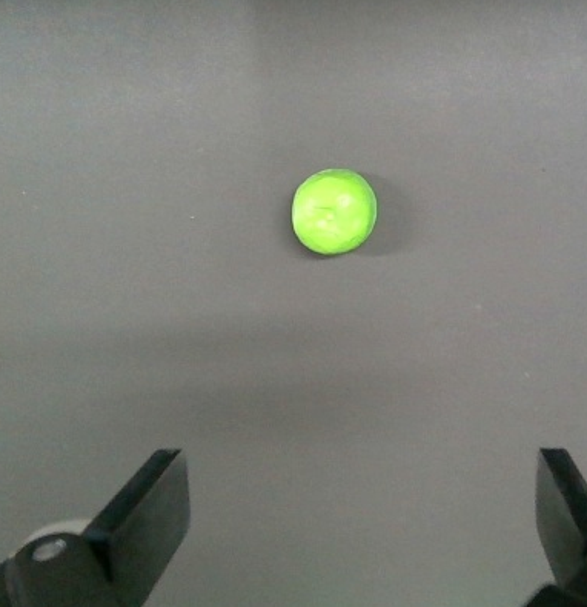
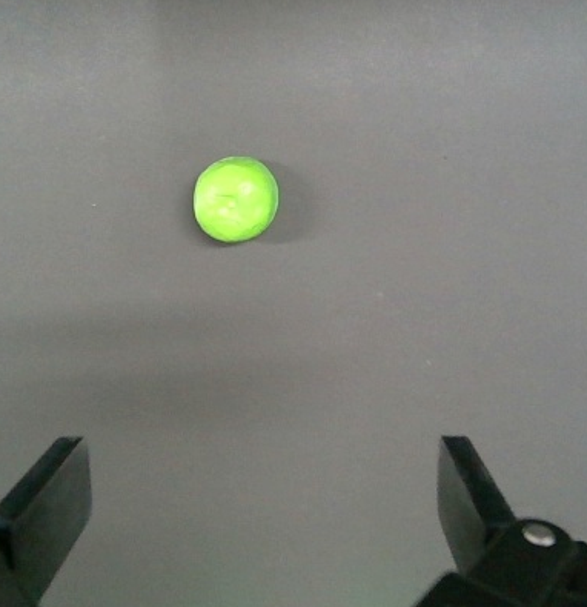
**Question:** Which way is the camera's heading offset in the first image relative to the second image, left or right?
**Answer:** Left.

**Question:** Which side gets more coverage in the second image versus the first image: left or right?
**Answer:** Right.

